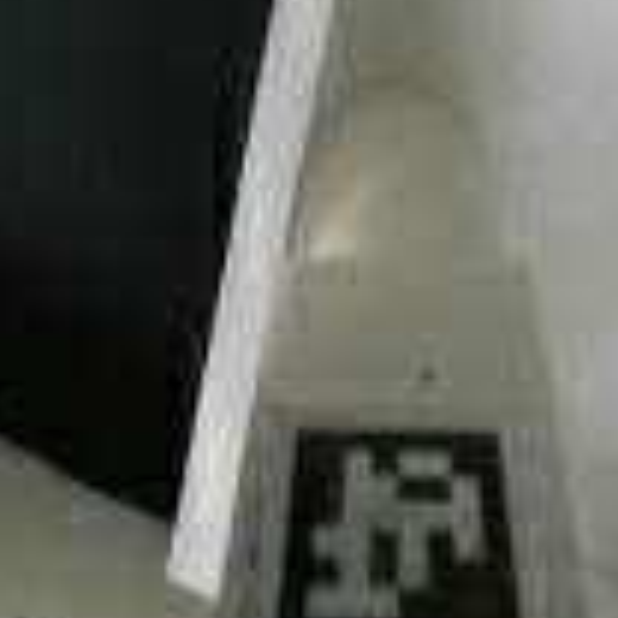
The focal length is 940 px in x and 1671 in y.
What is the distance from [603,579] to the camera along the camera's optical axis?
0.16m

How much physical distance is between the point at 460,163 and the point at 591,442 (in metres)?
0.04

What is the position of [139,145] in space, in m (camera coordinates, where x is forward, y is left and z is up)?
(0.149, 0.027, 0.015)

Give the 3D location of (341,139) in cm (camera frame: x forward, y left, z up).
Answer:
(13.5, -0.5, 1.4)

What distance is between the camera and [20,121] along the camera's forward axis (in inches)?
5.88

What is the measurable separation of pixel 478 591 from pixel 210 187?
9.1 centimetres

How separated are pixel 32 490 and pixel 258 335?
0.06 meters

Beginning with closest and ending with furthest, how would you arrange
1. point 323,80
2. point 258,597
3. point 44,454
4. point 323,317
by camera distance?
point 258,597
point 323,317
point 323,80
point 44,454

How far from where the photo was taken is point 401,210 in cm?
12.2

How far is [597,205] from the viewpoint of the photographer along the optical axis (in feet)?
0.47

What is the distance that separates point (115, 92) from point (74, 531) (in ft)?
0.14

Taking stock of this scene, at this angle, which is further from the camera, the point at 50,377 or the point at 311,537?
the point at 50,377

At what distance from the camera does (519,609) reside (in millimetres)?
65

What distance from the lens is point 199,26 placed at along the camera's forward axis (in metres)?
0.14

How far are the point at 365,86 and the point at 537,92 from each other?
0.03 metres

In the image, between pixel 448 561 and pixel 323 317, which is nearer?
pixel 448 561

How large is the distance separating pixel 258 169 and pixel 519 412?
4.7 centimetres

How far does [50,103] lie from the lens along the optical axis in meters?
0.15

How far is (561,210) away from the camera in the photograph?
0.14 m

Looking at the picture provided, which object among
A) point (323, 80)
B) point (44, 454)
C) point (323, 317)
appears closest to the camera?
point (323, 317)

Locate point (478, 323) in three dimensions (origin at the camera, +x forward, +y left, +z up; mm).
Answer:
(86, -16, -1)

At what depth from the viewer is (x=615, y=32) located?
0.14 meters
